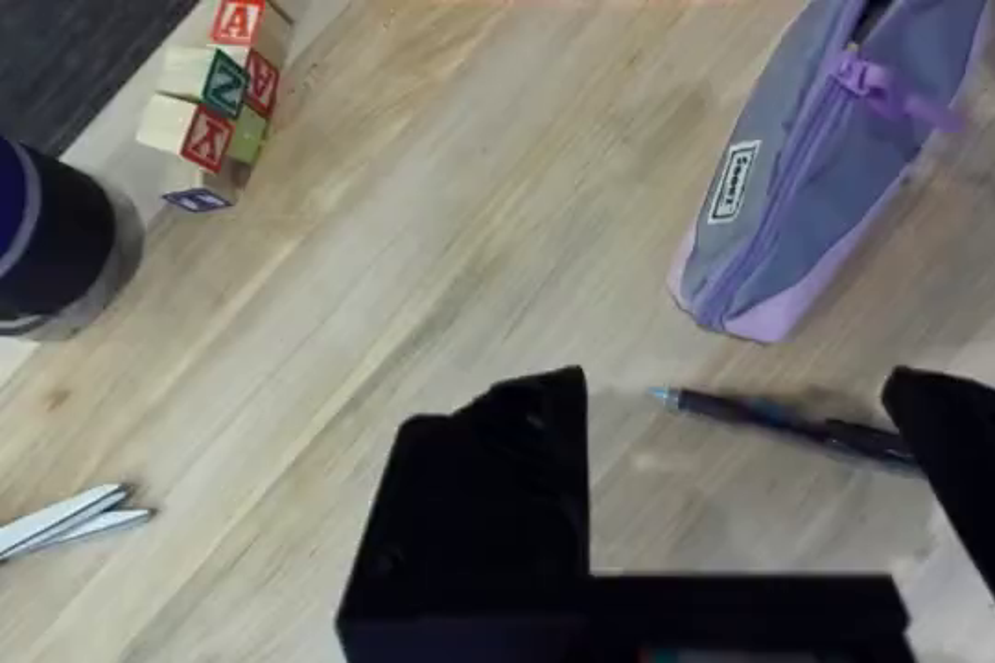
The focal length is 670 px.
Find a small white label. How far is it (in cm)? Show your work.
Position in the image: (743, 150)
Edges: (721, 221), (745, 142)
Size in the image = √((745 − 721)² + (221 − 142)²) = 83 px
Actual size ≈ 3.7 cm
Distance from the camera = focal length × actual size ÷ size in the image = 670 × 3.7 ÷ 83 = 29.9 cm
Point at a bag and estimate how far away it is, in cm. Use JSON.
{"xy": [844, 111], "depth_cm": 26.4}
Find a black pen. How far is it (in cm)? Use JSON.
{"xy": [854, 441], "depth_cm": 33.3}
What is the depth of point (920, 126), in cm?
29.0
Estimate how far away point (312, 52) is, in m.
0.428
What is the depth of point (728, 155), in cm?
31.7
